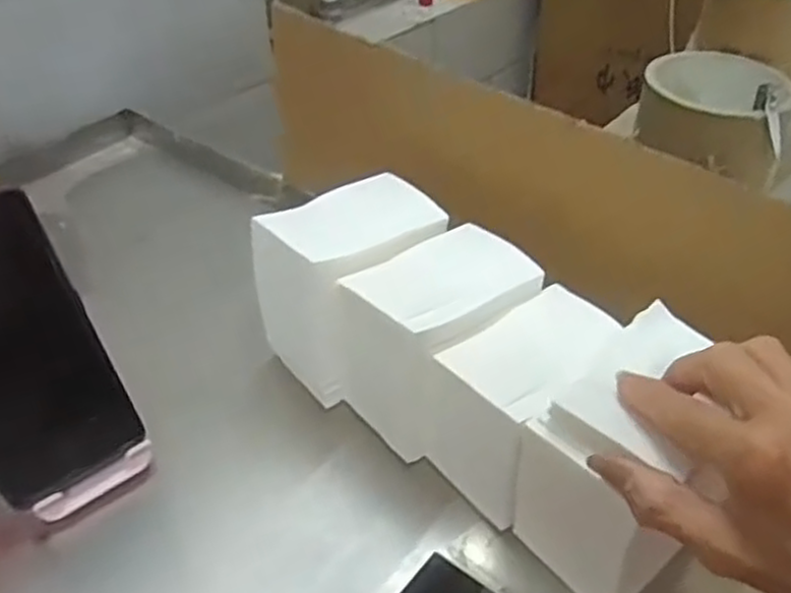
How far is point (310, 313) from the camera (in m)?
0.454
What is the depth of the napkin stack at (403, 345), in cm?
46.3
